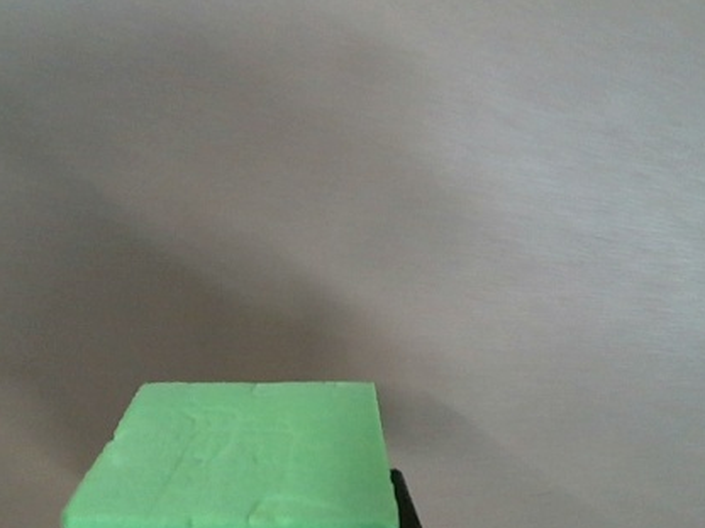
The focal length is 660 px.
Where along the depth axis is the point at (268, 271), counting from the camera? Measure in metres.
It's roughly 0.192 metres from the lens.

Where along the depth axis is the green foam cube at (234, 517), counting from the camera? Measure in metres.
It's roughly 0.107 metres from the lens.

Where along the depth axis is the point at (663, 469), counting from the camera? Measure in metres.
It's roughly 0.202 metres from the lens.

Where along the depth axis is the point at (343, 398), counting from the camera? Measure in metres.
It's roughly 0.154 metres from the lens.

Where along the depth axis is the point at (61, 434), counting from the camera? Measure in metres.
It's roughly 0.205 metres from the lens.

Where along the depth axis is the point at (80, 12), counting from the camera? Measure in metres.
It's roughly 0.178 metres from the lens.

